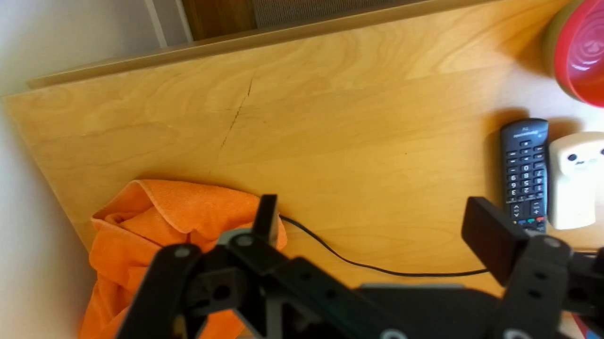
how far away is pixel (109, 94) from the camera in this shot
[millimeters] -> 446 millimeters
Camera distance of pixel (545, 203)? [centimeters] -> 43 centimeters
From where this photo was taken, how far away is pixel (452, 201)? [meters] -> 0.47 meters
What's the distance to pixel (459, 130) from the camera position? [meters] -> 0.43 meters
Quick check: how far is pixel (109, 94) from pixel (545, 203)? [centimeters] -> 57 centimeters
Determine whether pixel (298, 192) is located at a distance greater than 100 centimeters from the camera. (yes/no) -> No
